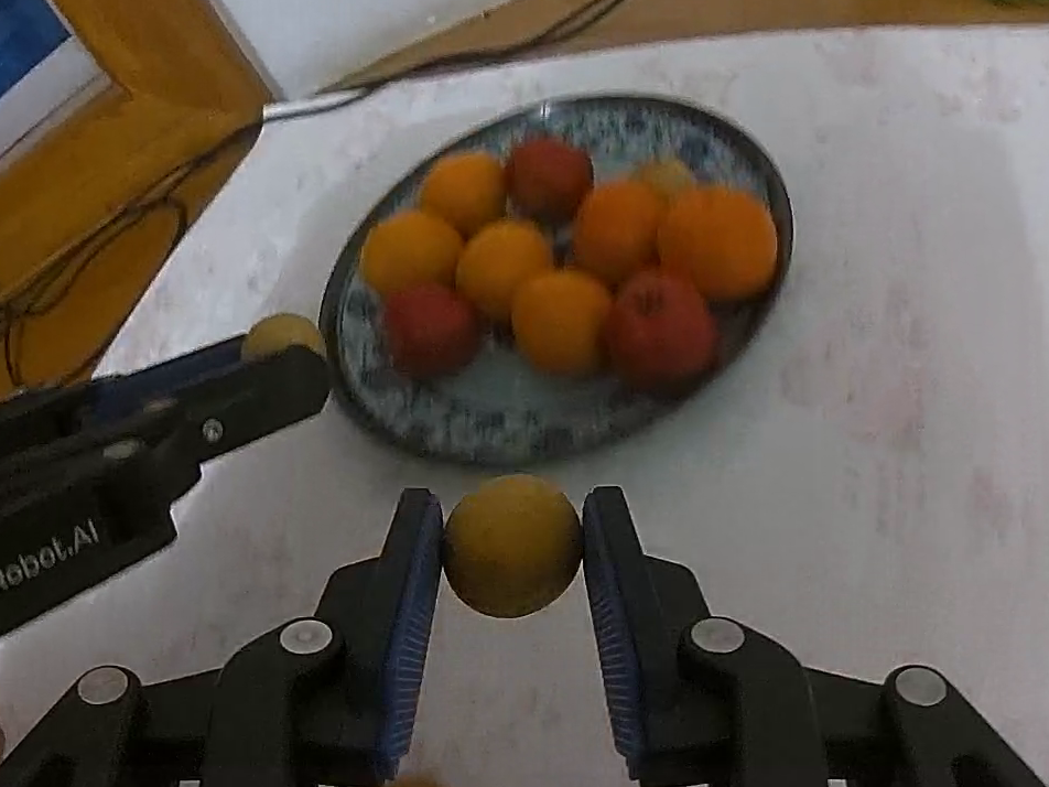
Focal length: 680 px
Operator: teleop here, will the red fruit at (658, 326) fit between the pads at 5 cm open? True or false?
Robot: true
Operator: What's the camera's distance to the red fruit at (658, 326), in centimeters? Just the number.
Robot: 17.9
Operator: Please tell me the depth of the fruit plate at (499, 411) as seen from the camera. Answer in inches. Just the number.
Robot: 8.4
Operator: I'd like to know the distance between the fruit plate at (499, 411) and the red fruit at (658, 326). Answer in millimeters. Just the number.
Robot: 61
